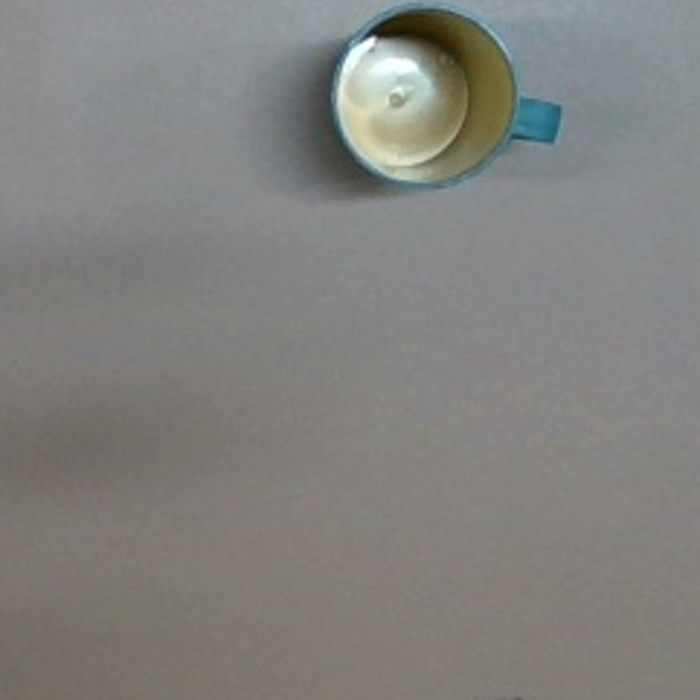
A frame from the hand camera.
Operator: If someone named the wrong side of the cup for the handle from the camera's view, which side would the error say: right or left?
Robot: left
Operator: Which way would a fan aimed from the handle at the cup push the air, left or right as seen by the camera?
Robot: left
